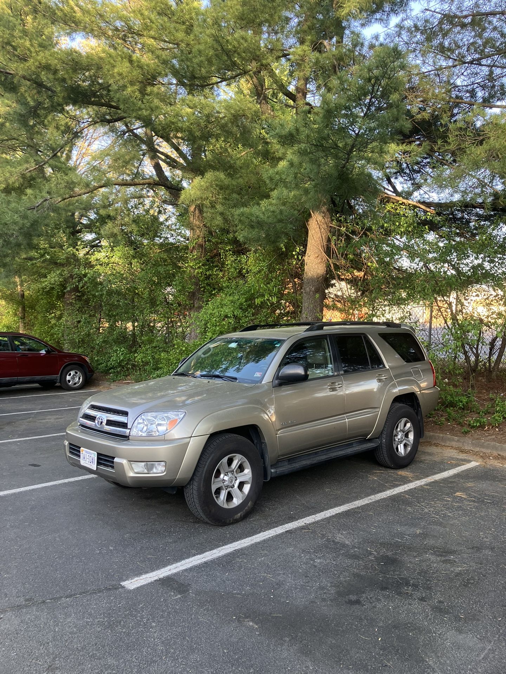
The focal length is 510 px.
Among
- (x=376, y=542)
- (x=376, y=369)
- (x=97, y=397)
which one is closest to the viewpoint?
(x=376, y=542)

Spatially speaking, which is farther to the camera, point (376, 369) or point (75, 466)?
point (376, 369)

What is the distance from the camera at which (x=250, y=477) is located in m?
4.57

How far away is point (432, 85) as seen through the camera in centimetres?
879

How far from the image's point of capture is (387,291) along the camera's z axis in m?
8.94

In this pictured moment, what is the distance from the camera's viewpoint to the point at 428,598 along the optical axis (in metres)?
3.32

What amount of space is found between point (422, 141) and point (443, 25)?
1.82 m

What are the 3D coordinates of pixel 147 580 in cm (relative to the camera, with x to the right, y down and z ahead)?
(-73, 169, 354)

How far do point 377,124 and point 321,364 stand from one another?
3.45 meters

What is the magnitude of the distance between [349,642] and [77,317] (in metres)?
14.6

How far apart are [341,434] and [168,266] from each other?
29.3ft

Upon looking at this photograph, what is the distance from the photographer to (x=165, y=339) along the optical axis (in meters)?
13.7

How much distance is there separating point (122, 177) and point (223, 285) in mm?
4217

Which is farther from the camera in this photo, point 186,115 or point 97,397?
point 186,115

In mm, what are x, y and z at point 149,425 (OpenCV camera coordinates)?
(-877, 755, 4324)

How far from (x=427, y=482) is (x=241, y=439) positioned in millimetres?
2487

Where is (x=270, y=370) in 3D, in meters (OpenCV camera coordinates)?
(0.17, 0.34, 5.06)

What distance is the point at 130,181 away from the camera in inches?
527

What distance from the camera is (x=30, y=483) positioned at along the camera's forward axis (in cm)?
571

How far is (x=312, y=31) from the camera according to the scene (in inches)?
351

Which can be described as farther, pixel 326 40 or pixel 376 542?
pixel 326 40

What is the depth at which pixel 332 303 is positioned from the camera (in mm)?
10305

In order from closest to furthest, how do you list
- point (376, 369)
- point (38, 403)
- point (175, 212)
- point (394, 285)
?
point (376, 369)
point (394, 285)
point (38, 403)
point (175, 212)
